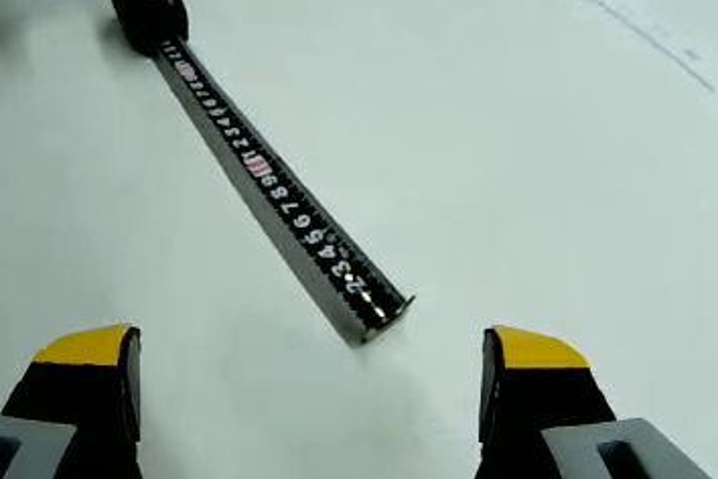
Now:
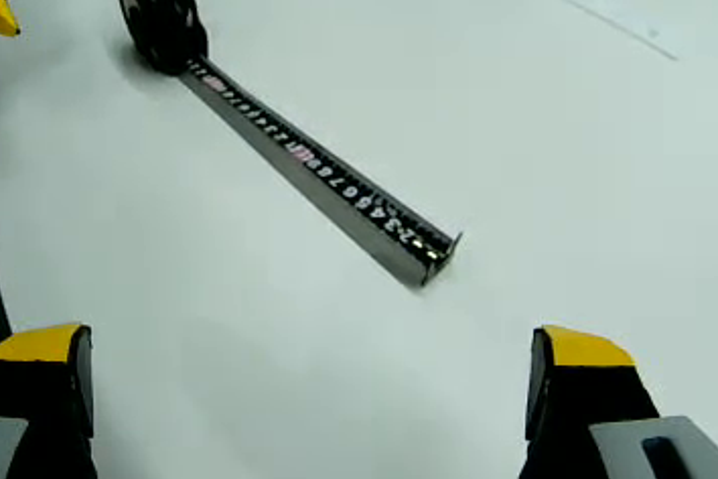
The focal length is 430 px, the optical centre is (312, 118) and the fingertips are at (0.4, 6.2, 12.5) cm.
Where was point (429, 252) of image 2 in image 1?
[376, 308]
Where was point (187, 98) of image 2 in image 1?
[156, 84]
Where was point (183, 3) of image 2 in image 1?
out of view
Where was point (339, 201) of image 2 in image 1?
[287, 232]
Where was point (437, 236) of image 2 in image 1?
[388, 291]
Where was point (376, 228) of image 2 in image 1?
[321, 271]
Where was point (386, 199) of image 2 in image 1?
[339, 237]
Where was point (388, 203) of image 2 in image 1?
[341, 242]
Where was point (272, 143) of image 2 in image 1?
[230, 149]
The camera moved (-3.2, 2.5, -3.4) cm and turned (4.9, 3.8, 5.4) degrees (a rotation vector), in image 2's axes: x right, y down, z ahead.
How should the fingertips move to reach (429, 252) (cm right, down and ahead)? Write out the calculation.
Same point in image 1: (376, 308)
Lens distortion: significant, but it mostly cancels in the depth
With the camera's turn undone = (376, 308) rotated by (-4.9, -3.8, -5.4) degrees = (369, 346)
Shift in y = 346 - 252 = 94 px
Pixels from centre = 346 - 118 = 228 px
Depth = (focal length * move down - pixels from centre * move ahead) / shift = (430 * 2.5 - 228 * (-3.4)) / 94 = (1075 - (-775.2)) / 94 = 1850.2 / 94 = 19.7 cm
Right of the camera ≈ 5.7 cm
Down from the camera ≈ 6.6 cm
From the fingertips = (right, down, depth) - fingertips = (5.7, 6.6, 19.7) - (0.4, 6.2, 12.5) = (5.3, 0.4, 7.2) cm
Would the fingertips close on that exact spot? no
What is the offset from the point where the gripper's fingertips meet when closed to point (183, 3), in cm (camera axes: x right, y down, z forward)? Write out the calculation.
Same point in image 1: out of view, so can't triangulate
Estimated depth ≈ 31.0 cm
Right of the camera ≈ -9.8 cm
Down from the camera ≈ -8.8 cm
From the fingertips = (right, down, depth) - fingertips = (-9.8, -8.8, 31.0) - (0.4, 6.2, 12.5) = (-10.2, -15.0, 18.5) cm
Would the fingertips close on that exact spot? no
